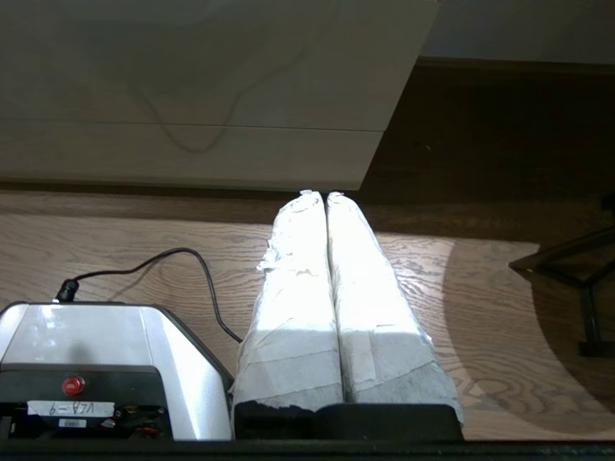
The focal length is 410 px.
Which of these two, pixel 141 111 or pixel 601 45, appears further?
pixel 601 45

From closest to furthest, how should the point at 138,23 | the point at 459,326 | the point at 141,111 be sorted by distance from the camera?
the point at 138,23
the point at 141,111
the point at 459,326

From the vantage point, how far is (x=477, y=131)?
1.004 metres

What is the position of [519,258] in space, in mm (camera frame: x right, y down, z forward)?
(463, 63, 920)

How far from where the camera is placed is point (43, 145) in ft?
2.272

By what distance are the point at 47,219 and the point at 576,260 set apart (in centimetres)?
119.7

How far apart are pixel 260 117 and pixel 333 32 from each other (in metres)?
0.184

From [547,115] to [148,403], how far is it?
1065mm

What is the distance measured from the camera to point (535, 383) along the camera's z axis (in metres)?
0.858

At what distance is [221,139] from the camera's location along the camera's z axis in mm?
660

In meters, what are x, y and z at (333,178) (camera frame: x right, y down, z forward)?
(0.050, -0.101, 0.808)

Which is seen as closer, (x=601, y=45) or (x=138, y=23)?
(x=138, y=23)

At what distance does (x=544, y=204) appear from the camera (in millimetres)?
960

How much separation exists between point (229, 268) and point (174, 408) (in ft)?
1.174

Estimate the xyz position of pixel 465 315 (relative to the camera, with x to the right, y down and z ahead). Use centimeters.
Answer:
(33.4, 18.1, 88.7)

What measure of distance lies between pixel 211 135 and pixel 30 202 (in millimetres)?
574

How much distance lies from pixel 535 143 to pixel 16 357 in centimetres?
113.7

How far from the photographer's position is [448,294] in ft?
2.945

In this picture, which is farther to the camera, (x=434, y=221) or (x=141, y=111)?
(x=434, y=221)

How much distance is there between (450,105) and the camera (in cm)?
102.1

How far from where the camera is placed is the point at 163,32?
0.458 m

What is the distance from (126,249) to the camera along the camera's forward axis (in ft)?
2.971

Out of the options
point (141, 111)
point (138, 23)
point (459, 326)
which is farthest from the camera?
point (459, 326)
